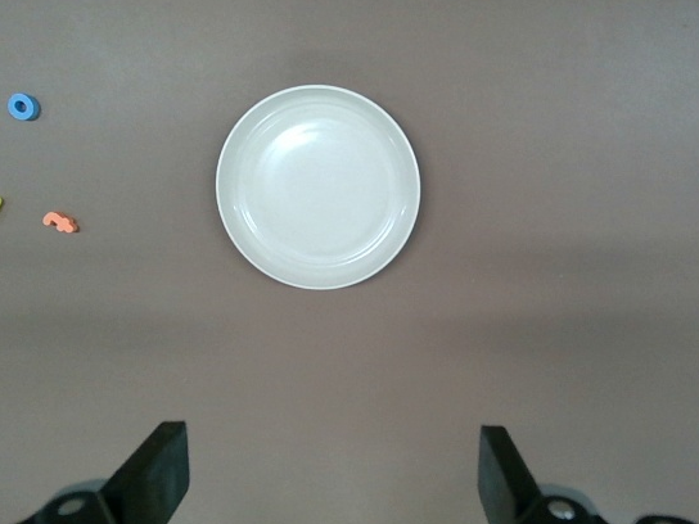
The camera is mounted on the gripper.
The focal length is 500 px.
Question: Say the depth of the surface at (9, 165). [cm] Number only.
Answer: 51.9

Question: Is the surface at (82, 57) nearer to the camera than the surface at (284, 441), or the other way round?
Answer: surface at (82, 57)

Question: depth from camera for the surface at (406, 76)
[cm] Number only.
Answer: 47.7

